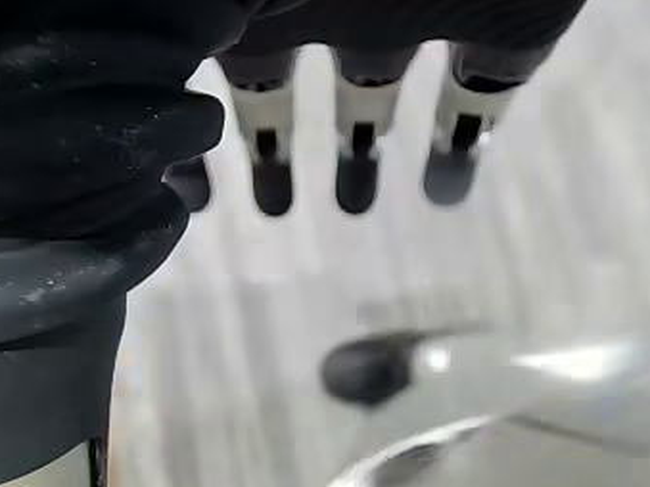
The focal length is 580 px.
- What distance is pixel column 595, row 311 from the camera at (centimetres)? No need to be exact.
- 57 cm
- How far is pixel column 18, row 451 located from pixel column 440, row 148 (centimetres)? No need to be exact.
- 13 cm
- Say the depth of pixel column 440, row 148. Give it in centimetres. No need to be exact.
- 17 cm
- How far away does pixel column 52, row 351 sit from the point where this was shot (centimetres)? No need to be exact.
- 6 cm
